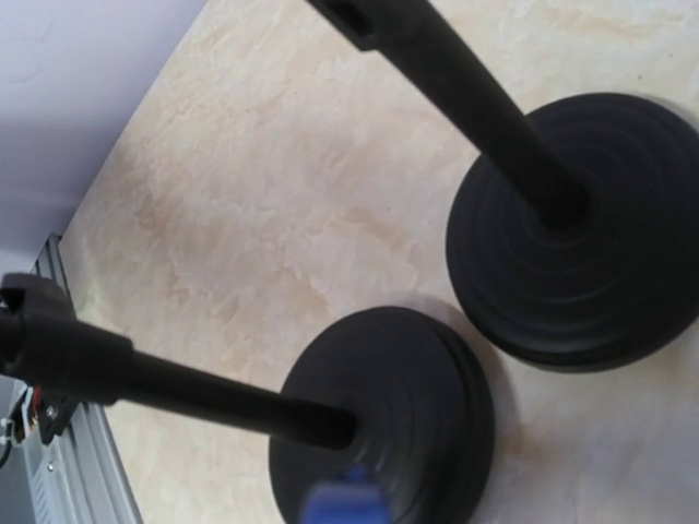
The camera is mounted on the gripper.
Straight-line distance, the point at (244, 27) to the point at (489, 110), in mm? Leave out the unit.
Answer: 420
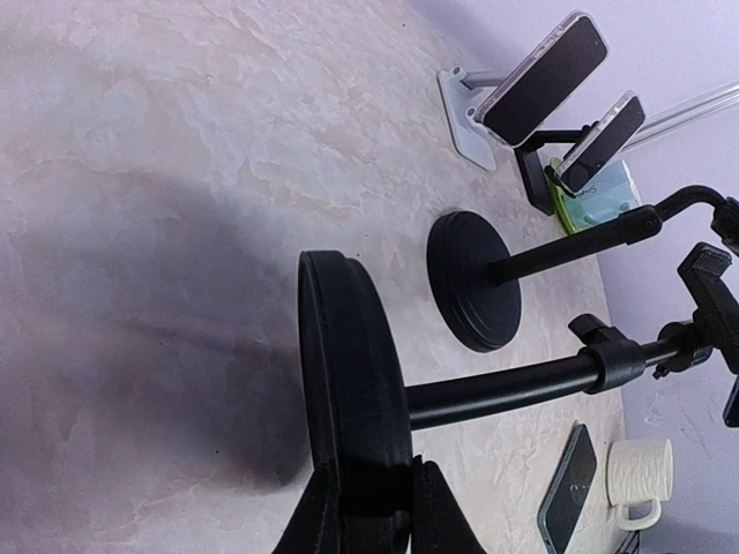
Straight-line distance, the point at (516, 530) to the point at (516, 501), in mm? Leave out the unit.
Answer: 25
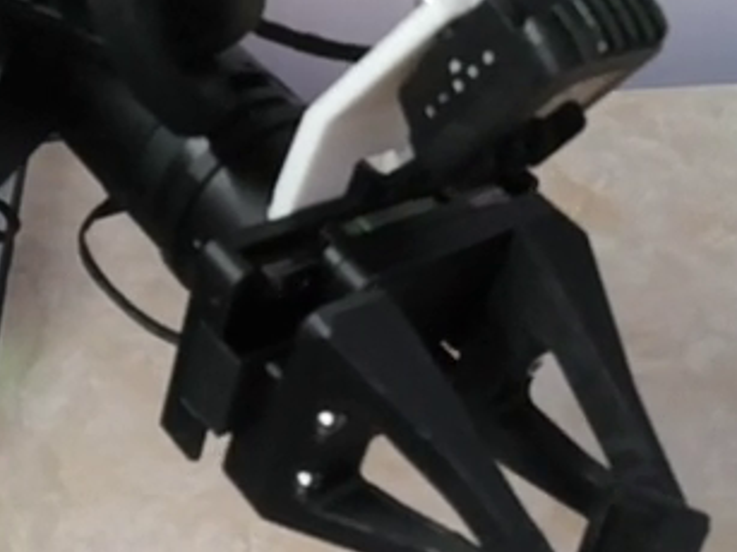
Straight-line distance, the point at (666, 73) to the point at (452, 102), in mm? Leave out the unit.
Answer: 552
